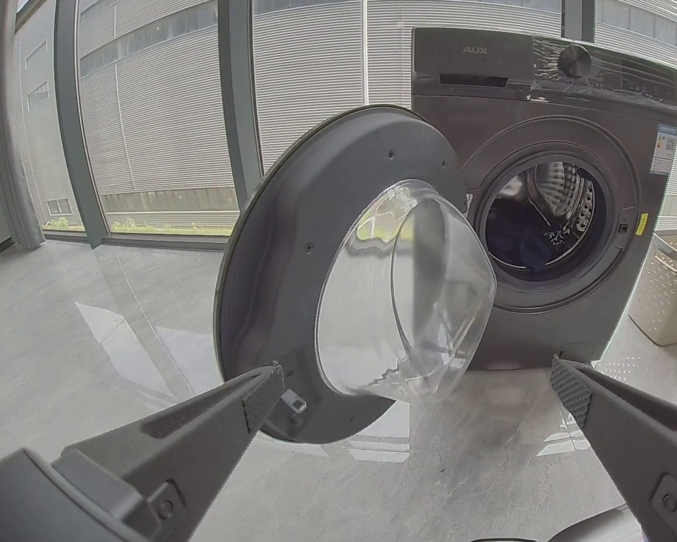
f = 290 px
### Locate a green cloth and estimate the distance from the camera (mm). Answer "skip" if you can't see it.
skip

### Give a pixel on the open door, and its distance along the optical axis in mm. Answer "skip" if you can't see it.
<347, 265>, 270 mm

